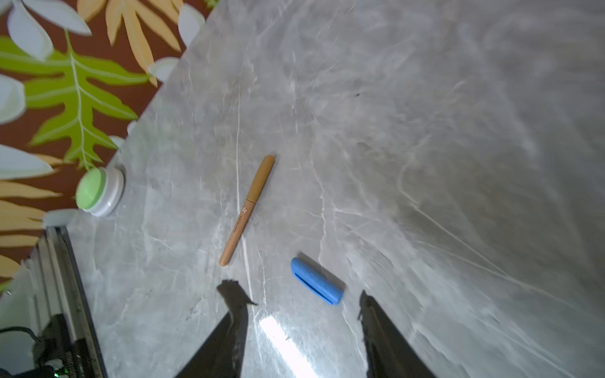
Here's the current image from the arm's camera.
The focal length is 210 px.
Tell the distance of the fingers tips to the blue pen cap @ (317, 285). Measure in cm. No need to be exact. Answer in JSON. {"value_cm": 12}
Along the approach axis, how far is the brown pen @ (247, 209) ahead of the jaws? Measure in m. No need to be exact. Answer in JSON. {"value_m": 0.16}
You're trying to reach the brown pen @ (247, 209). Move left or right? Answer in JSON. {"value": "left"}
